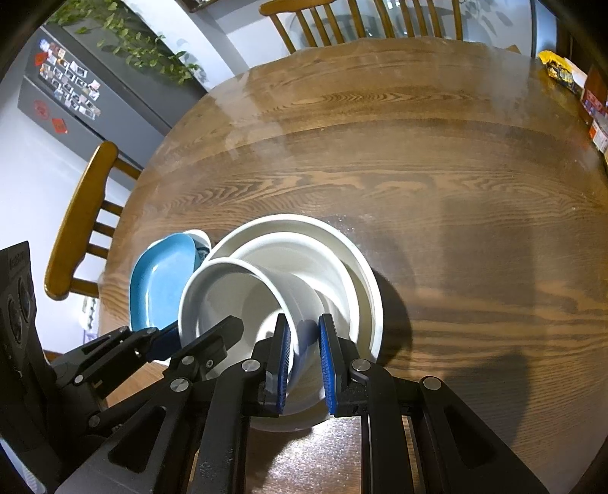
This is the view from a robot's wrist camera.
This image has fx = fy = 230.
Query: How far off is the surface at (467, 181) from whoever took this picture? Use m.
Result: 0.167 m
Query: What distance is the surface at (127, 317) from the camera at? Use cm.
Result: 28.2 cm
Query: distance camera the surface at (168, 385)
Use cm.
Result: 6.3 cm
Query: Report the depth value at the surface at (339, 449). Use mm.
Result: 136 mm
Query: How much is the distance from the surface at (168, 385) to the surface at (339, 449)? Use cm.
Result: 14.8 cm
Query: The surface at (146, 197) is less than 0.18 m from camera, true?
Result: no
